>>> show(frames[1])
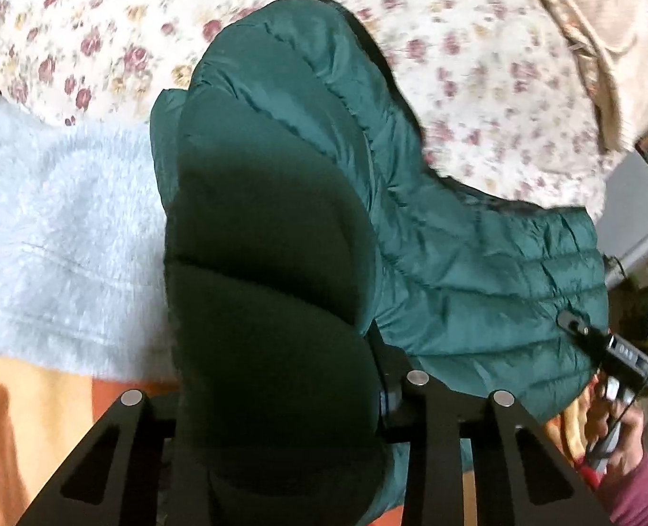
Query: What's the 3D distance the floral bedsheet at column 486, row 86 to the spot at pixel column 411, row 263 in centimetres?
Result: Estimated: 30.9 cm.
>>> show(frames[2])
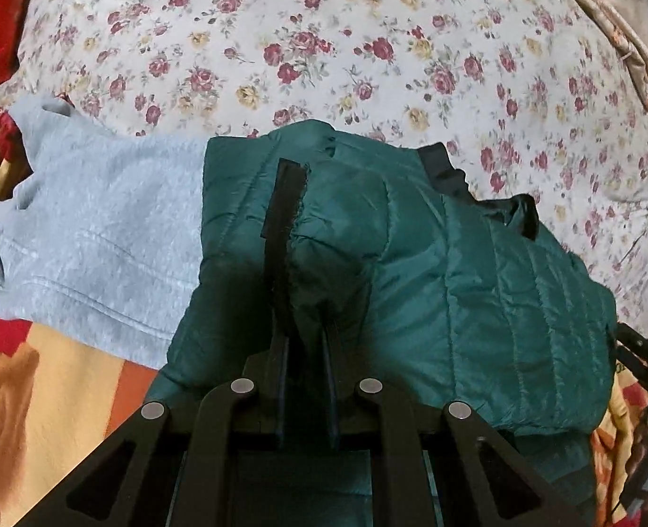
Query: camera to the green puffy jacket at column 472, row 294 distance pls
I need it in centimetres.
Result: Around 13.3 cm.
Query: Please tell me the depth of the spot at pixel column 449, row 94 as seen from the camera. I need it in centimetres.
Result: Roughly 25.5 cm.
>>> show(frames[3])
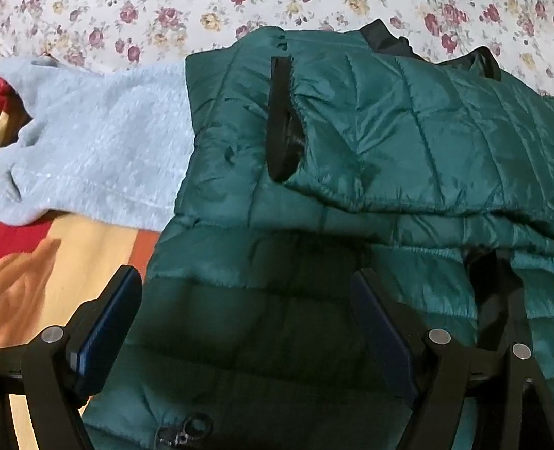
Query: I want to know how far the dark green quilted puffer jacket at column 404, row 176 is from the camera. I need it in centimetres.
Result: Its depth is about 18.2 cm.
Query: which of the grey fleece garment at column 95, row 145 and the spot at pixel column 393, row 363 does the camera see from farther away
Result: It's the grey fleece garment at column 95, row 145.
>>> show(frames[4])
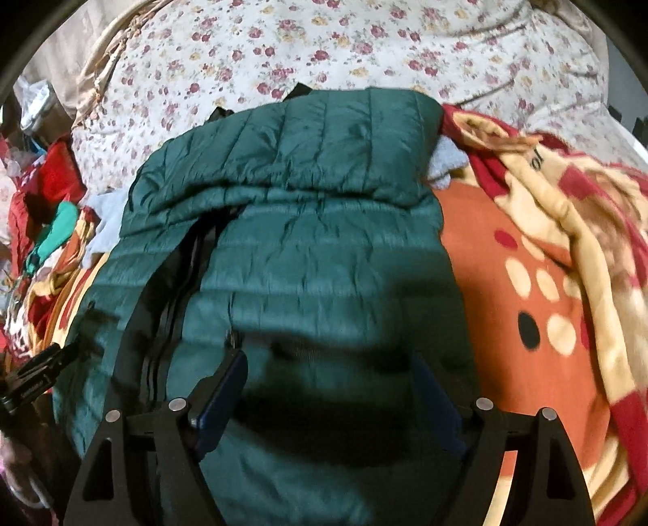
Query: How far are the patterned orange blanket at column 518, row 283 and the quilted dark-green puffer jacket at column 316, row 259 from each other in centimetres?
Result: ~17.4 cm
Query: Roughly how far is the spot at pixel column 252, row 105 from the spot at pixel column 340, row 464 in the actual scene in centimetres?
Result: Around 48.4 cm, point to point.
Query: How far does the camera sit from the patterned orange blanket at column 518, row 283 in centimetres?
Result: The camera is 16.9 cm from the patterned orange blanket at column 518, row 283.
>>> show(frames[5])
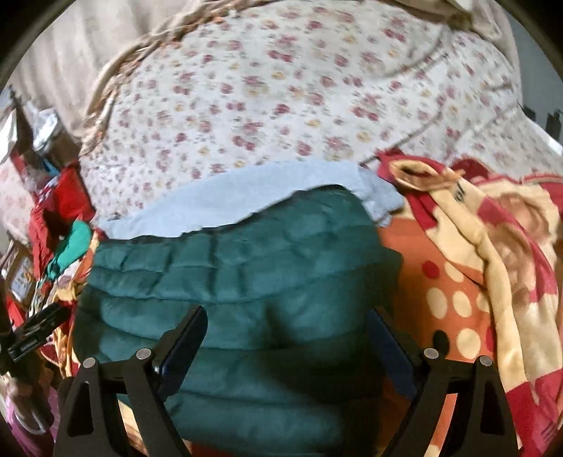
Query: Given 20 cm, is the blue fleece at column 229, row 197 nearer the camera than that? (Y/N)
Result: N
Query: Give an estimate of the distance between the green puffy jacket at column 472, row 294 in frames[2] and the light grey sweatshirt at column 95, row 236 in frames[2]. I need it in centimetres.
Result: Estimated: 23.3 cm.
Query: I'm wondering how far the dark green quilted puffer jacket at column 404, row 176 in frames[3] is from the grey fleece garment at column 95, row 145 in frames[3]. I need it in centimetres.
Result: 24.3 cm or so.
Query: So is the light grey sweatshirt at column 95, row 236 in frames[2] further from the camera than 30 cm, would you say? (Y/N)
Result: N
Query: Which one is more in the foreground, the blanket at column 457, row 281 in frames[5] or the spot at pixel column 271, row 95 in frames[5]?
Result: That would be the blanket at column 457, row 281 in frames[5].
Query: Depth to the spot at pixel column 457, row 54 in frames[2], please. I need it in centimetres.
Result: I'd say 23.6 cm.
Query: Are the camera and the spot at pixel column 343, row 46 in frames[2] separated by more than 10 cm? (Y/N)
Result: Y
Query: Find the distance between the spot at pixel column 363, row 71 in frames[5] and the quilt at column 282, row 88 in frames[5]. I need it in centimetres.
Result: Somewhere around 18.1 cm.
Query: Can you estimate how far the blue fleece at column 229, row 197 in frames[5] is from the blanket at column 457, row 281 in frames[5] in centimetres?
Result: About 41.7 cm apart.
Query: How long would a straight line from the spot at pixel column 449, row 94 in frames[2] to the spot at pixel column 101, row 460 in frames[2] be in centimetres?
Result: Best guess: 36.6 cm.
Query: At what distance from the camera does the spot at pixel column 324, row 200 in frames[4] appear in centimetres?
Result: Estimated at 22.6 cm.
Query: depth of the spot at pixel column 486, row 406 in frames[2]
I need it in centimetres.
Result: It's 10.3 cm away.
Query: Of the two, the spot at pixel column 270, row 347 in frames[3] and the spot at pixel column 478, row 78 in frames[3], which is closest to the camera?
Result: It looks like the spot at pixel column 270, row 347 in frames[3] is nearer.
